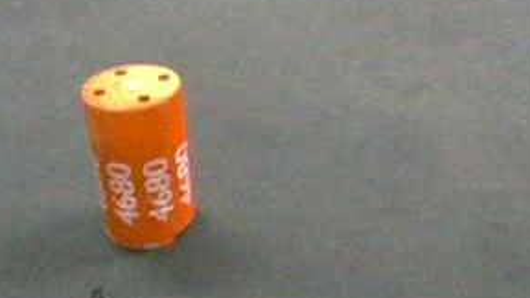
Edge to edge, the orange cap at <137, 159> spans 0.043 m.
